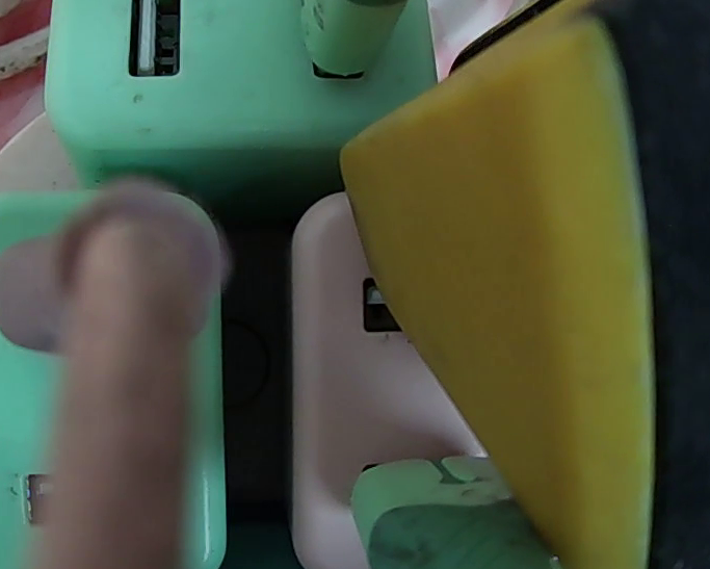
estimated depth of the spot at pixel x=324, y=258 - 66 millimetres
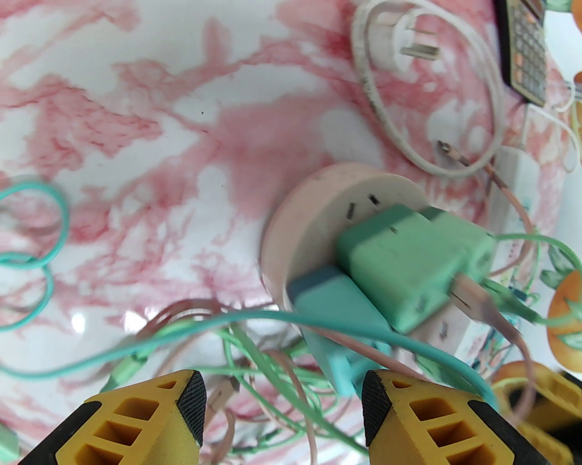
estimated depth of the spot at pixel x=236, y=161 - 139 millimetres
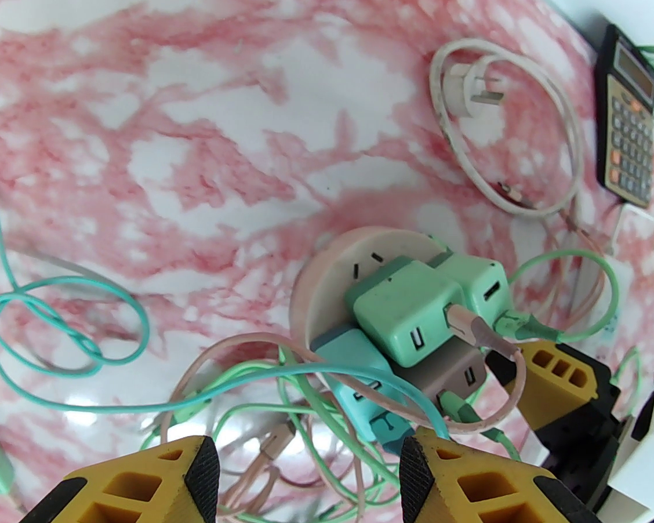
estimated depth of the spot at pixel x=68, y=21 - 148 millimetres
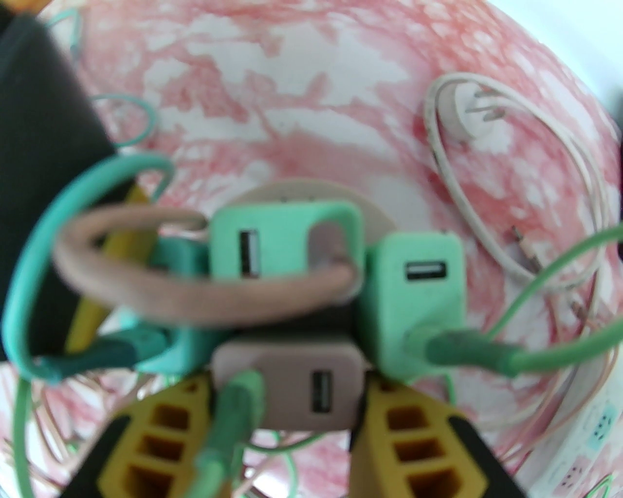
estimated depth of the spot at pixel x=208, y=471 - 47 millimetres
